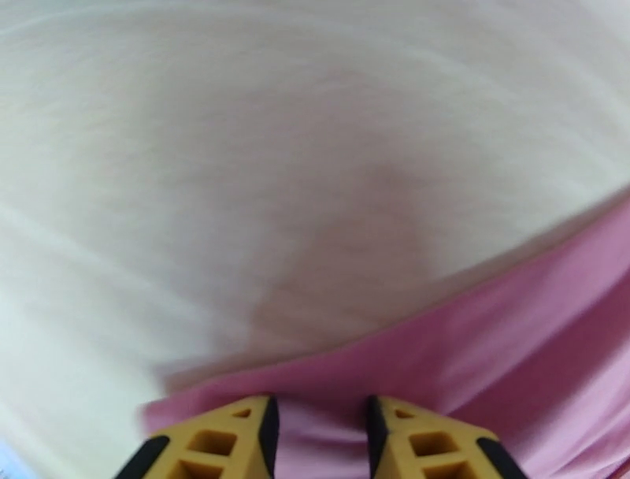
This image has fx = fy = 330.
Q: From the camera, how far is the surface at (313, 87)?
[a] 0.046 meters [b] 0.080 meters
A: b
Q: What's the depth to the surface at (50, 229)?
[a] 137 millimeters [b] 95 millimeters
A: b
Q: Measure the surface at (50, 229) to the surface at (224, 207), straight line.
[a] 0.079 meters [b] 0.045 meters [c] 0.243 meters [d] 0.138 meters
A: a
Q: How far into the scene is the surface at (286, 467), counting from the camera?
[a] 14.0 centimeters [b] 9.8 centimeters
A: b
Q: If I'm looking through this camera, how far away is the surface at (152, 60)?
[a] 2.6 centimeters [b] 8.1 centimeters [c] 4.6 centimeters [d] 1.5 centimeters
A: b
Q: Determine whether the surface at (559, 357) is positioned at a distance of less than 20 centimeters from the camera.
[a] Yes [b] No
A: a
